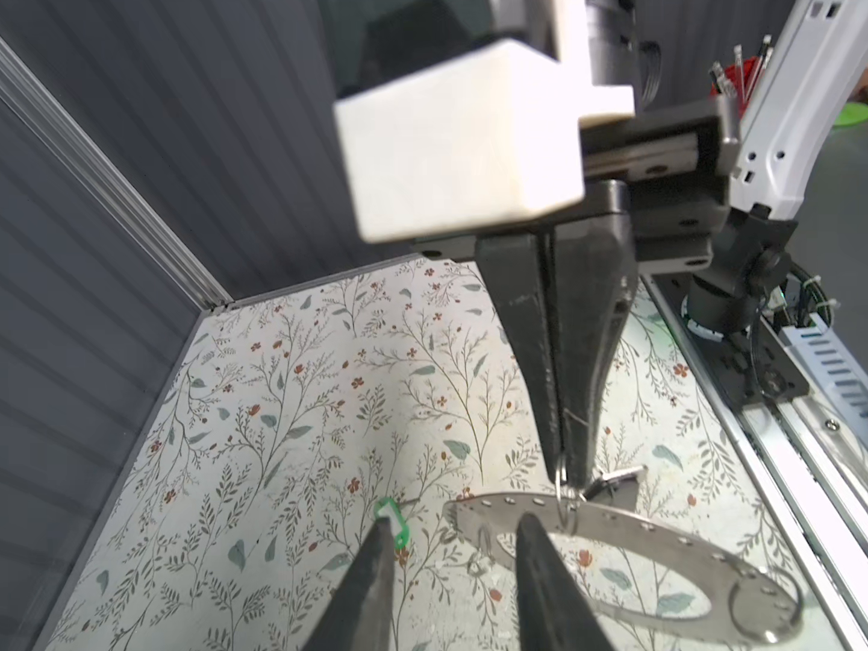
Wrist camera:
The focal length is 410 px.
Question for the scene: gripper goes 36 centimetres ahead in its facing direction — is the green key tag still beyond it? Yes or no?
No.
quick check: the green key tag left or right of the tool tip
Left.
